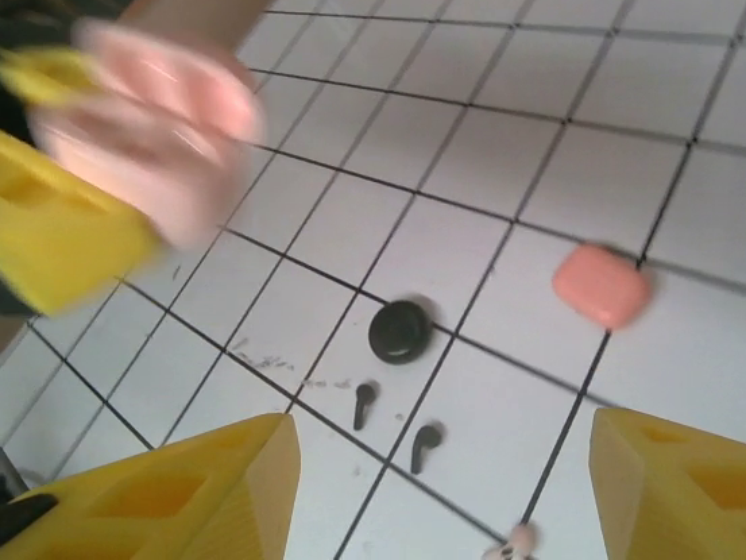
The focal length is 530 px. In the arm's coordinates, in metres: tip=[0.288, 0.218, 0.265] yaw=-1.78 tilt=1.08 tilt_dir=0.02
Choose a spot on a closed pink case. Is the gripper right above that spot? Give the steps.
Closed pink case: pixel (602, 286)
Spot straight below the gripper: (625, 532)
Offset right in the image ≈ 0.014 m (as if seen from straight overhead; perspective puts the point's pixel left of the landing spot)
Offset up in the image ≈ 0.139 m
Image right, in the arm's axes = (cos(yaw), sin(yaw)) = (cos(-1.78), sin(-1.78)) = (-0.208, -0.978)
Image up, in the arm's axes = (-sin(yaw), cos(yaw)) = (0.978, -0.208)
Move = offset right · image right + offset up · image up = 0.014 · (-0.208, -0.978) + 0.139 · (0.978, -0.208) = (0.133, -0.043) m
Target = tip + move = (0.288, 0.218) + (0.133, -0.043) = (0.421, 0.175) m
Distance to move = √(0.133² + (-0.043)²) = 0.140 m
Lined up (within 0.02 m)? 0.140 ≥ 0.02, so no
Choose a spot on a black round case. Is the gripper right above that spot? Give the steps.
Black round case: pixel (402, 328)
Spot straight below the gripper: (625, 532)
Offset right in the image ≈ -0.129 m
Offset up in the image ≈ 0.136 m
Image right, in the arm's axes = (cos(yaw), sin(yaw)) = (cos(-1.78), sin(-1.78)) = (-0.208, -0.978)
Image up, in the arm's axes = (-sin(yaw), cos(yaw)) = (0.978, -0.208)
Move = offset right · image right + offset up · image up = -0.129 · (-0.208, -0.978) + 0.136 · (0.978, -0.208) = (0.160, 0.098) m
Target = tip + move = (0.288, 0.218) + (0.160, 0.098) = (0.448, 0.316) m
Distance to move = √(0.160² + 0.098²) = 0.188 m
Lined up (within 0.02 m)? 0.188 ≥ 0.02, so no
